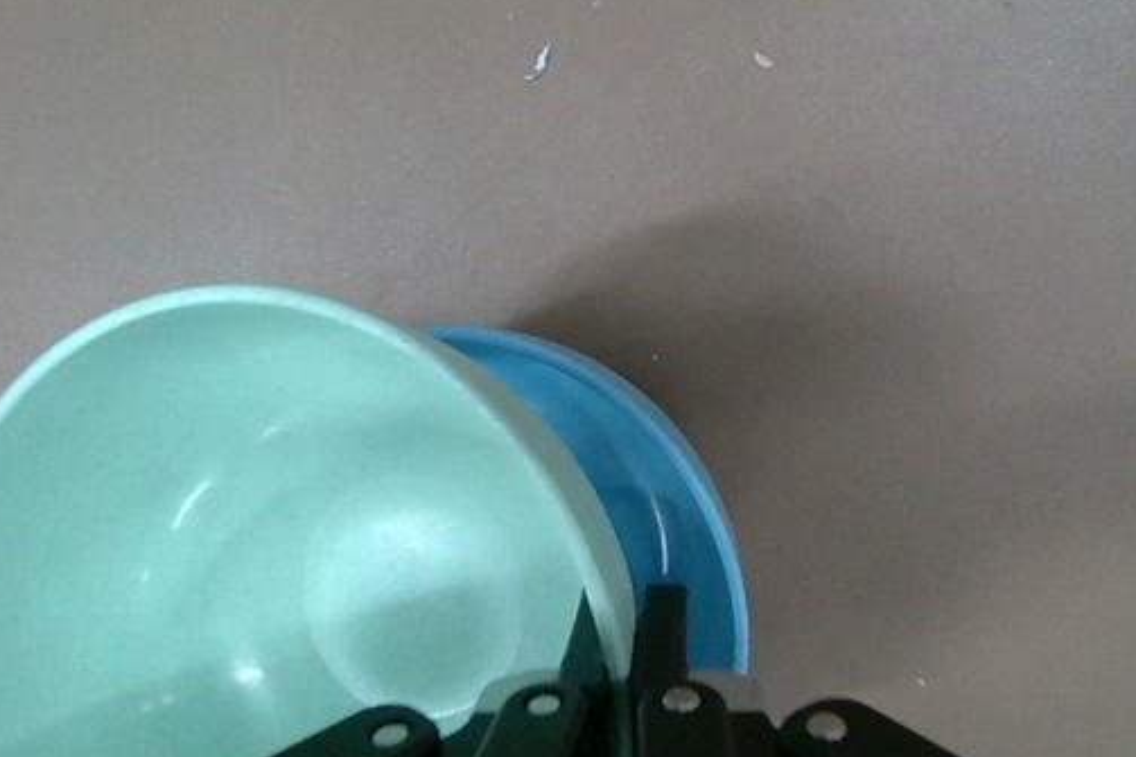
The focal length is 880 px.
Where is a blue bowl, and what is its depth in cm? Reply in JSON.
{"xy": [649, 477], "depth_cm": 20.5}
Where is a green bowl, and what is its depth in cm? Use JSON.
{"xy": [263, 514], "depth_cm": 17.7}
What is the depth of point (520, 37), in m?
0.23
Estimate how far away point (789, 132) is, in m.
0.22
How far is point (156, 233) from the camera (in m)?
0.25
